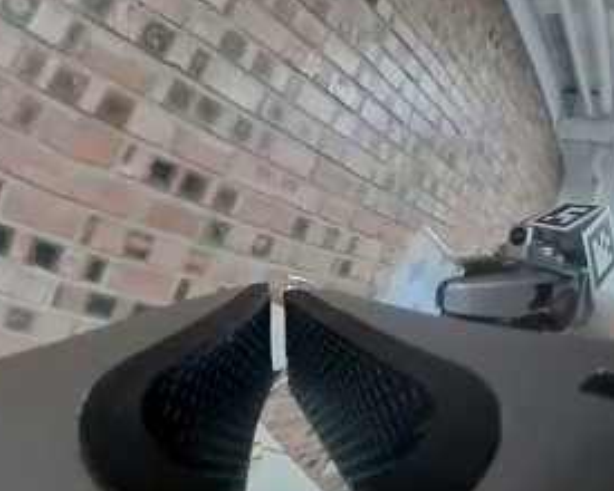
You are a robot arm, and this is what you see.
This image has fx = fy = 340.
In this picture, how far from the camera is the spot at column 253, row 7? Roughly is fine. 0.47 meters
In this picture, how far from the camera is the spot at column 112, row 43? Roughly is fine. 0.36 meters
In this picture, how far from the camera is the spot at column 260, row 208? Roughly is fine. 0.65 meters
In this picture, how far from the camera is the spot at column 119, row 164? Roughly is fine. 0.45 meters
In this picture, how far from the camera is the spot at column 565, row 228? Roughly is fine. 0.27 meters
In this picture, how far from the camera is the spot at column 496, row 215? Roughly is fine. 1.60 meters
